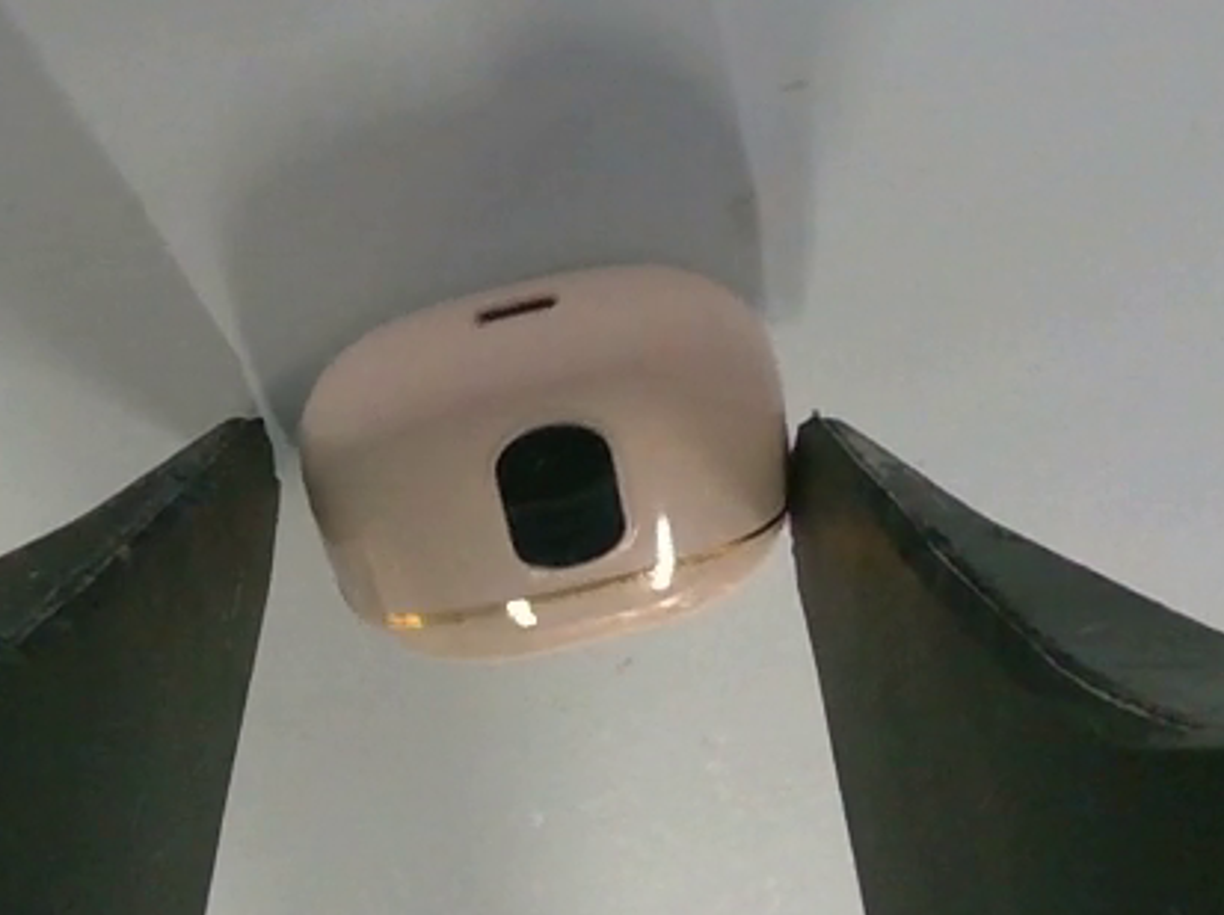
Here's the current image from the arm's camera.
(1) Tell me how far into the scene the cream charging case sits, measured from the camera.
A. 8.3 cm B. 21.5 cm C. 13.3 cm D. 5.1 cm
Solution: C
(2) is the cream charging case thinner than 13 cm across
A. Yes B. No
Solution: A
